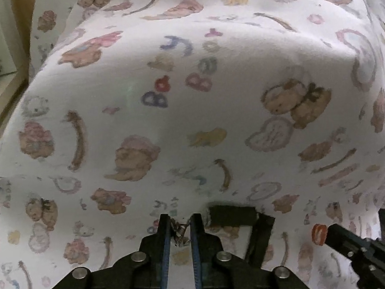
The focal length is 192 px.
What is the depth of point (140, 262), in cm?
7.4
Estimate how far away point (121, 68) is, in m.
0.061
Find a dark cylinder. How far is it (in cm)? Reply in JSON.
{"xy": [233, 216], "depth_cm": 16.0}
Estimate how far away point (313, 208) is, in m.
0.181
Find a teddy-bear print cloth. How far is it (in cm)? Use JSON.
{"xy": [210, 112], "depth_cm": 7.6}
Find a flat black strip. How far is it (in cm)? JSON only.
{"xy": [260, 237], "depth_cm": 15.8}
